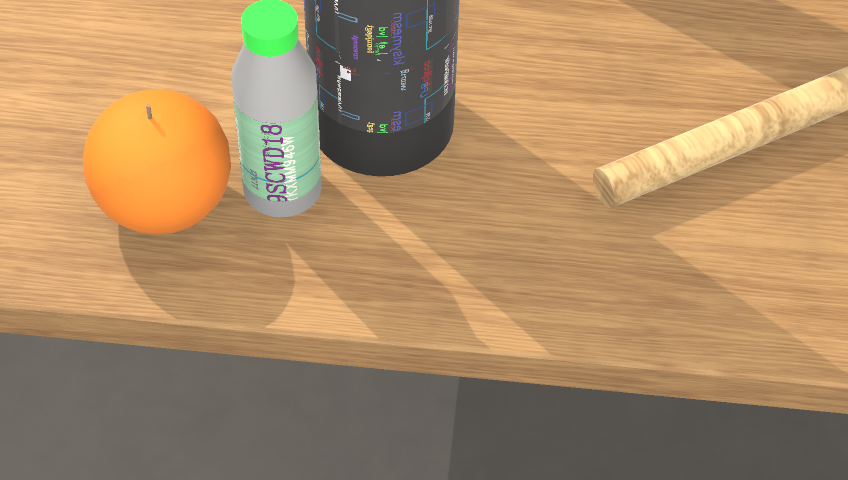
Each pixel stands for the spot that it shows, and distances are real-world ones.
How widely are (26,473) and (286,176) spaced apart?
81.8cm

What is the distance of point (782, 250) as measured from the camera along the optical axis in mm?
1040

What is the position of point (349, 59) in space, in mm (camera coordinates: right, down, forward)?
(-41, -100, 992)

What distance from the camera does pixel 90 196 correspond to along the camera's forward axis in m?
1.06

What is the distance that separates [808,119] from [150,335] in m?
0.41

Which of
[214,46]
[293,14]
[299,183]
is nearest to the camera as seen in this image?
[293,14]

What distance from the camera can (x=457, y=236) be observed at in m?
1.04

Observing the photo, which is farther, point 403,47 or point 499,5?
point 499,5

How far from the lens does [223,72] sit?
111.7 cm

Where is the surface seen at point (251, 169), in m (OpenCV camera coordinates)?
(-0.099, -0.040, 1.022)

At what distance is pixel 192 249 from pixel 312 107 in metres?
0.12

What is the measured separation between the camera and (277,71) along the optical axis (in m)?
0.96

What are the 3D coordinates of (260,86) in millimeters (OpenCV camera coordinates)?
(-88, -83, 965)

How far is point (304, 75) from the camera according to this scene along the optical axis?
0.97m

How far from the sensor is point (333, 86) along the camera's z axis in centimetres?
101.9

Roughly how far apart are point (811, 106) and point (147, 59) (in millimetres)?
411

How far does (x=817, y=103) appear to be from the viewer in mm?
1079

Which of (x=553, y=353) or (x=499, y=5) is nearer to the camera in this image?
(x=553, y=353)

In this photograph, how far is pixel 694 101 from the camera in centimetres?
110.9

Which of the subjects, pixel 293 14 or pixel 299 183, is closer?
pixel 293 14

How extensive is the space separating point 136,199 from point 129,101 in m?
0.06

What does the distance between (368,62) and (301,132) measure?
0.177ft

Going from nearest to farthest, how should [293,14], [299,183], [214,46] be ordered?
[293,14], [299,183], [214,46]
